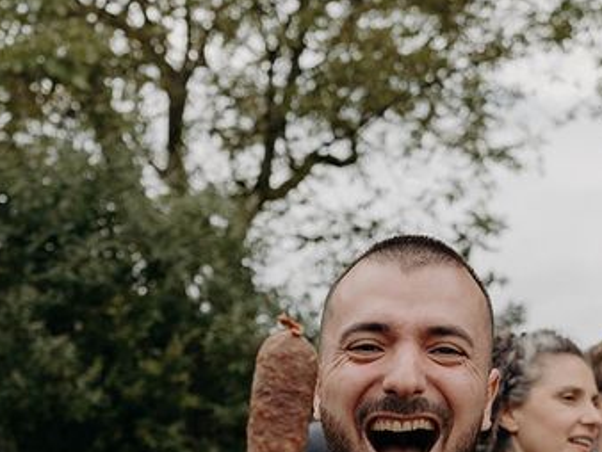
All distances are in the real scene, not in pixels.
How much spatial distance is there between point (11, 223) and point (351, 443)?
18.1m

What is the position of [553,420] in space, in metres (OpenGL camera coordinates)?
(1.00, -0.77, -6.31)

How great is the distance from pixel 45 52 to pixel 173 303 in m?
4.70

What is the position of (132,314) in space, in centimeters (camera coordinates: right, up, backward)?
(-214, -112, -2040)

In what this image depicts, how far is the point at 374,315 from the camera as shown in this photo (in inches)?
116

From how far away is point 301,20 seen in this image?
2328cm

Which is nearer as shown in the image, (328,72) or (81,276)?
(81,276)

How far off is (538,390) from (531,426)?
0.47 feet

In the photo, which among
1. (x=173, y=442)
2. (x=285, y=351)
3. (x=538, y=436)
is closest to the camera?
(x=285, y=351)

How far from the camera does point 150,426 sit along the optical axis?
65.6ft

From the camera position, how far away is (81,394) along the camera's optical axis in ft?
64.0

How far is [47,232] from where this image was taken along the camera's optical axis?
2038 centimetres

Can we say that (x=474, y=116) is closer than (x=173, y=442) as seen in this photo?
No

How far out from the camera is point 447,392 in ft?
9.51

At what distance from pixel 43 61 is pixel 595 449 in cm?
1044

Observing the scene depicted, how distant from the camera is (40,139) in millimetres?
21034

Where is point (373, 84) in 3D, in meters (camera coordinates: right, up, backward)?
(1.09, 2.14, -23.97)

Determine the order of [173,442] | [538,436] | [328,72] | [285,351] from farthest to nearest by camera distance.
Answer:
[328,72] > [173,442] > [538,436] > [285,351]

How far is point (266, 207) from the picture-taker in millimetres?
24347

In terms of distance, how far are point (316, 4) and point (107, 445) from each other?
7440 millimetres

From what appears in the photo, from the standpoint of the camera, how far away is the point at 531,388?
6394 millimetres

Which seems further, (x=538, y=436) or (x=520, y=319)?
(x=520, y=319)

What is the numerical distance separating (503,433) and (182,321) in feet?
47.0
